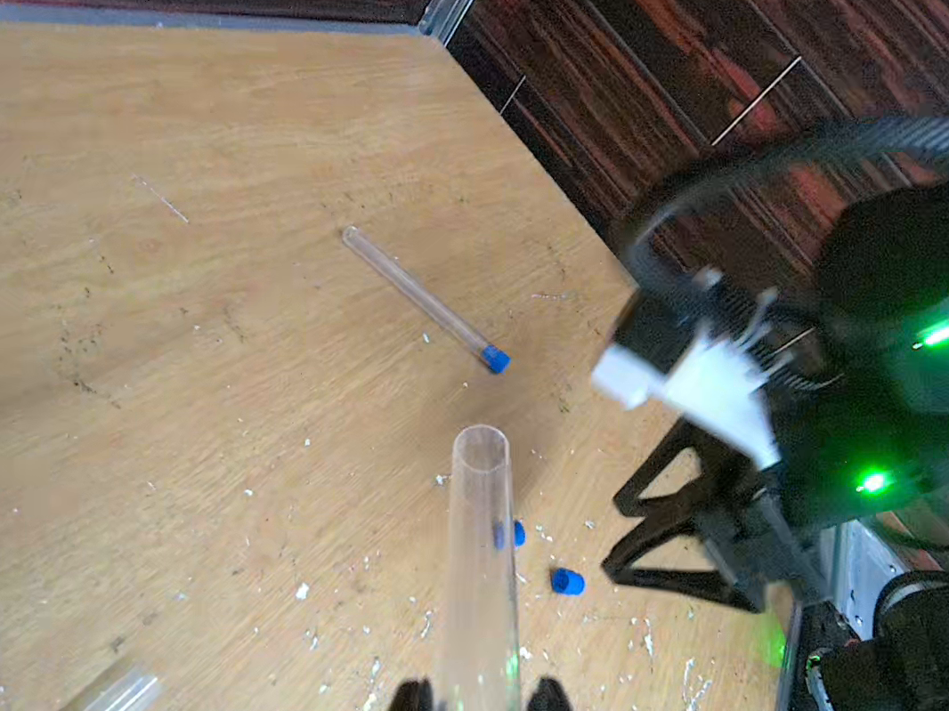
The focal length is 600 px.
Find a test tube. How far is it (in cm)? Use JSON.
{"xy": [356, 241], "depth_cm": 46.8}
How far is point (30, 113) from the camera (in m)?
0.364
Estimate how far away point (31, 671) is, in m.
0.235
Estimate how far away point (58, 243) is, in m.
0.332
